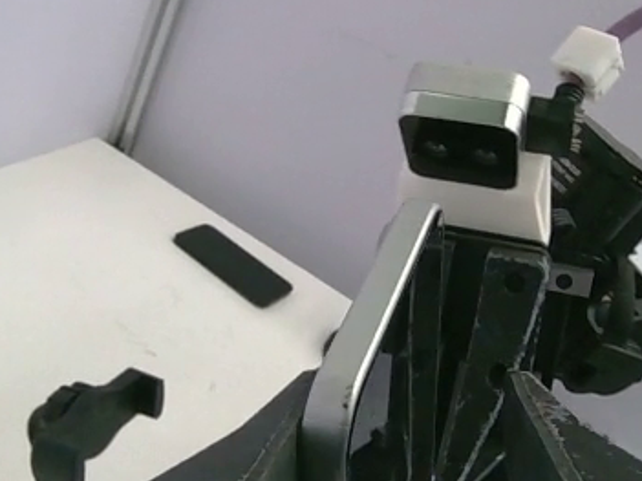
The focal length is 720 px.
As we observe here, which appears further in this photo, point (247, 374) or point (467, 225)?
point (247, 374)

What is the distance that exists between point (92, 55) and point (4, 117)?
5.40 inches

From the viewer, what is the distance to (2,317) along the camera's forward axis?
688mm

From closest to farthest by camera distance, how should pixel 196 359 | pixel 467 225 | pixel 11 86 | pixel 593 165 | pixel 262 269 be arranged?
1. pixel 467 225
2. pixel 593 165
3. pixel 196 359
4. pixel 11 86
5. pixel 262 269

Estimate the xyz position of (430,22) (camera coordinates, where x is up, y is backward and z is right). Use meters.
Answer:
(0.257, -0.863, 0.132)

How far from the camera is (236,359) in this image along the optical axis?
0.77 m

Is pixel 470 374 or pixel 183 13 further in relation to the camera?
pixel 183 13

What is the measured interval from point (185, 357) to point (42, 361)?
0.13 meters

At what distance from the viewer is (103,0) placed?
2.873ft

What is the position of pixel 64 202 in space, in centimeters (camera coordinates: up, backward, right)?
(4.1, -87.1, -28.8)

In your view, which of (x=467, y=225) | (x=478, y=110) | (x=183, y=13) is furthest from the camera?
(x=183, y=13)

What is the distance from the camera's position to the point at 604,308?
1.126 feet

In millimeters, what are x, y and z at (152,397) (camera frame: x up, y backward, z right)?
(-84, -391, -88)

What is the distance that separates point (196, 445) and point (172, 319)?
0.557 ft

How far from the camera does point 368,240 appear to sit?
987 millimetres

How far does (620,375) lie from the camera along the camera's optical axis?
355mm

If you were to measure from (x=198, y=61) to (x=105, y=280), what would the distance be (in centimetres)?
35.0

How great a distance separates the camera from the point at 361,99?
0.93 m

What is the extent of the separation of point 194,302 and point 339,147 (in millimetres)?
288

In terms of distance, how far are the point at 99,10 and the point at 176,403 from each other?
0.47 meters

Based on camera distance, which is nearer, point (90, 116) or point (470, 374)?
point (470, 374)

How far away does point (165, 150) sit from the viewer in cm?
105.8

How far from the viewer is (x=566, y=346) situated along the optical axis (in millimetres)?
349
